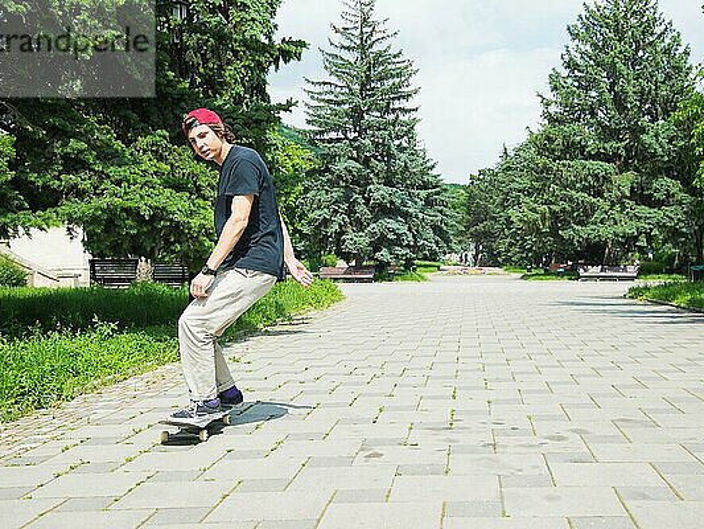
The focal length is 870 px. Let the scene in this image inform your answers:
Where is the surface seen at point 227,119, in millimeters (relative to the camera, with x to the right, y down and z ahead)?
(-1773, -2066, 12369)

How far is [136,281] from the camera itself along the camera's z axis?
901 inches

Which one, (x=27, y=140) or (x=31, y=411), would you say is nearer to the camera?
(x=31, y=411)

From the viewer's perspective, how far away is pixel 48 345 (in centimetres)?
874

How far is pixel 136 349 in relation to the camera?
10.1 metres

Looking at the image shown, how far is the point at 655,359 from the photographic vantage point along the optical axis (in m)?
10.2

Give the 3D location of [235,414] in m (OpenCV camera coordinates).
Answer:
(-0.89, 1.15, 6.66)

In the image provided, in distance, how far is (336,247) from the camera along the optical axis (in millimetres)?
49188

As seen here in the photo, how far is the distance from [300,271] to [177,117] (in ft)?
21.7

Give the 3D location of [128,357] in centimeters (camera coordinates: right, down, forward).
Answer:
(-247, 103, 960)

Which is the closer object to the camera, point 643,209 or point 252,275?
point 252,275

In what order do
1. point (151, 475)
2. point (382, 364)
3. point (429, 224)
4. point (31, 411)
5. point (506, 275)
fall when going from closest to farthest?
point (151, 475) < point (31, 411) < point (382, 364) < point (429, 224) < point (506, 275)

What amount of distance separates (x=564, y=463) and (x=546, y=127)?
5033 cm

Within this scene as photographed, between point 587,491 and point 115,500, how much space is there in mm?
2325

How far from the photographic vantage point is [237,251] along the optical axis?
5723 mm

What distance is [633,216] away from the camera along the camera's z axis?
4889 cm

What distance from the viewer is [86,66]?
34.6 feet

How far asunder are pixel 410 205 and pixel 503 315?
99.8 feet

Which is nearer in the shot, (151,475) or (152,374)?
(151,475)

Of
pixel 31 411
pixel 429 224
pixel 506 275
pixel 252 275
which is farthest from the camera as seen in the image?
pixel 506 275

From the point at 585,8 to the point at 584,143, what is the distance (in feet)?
28.5

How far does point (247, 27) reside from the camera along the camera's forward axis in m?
13.1

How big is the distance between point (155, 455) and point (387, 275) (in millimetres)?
45303
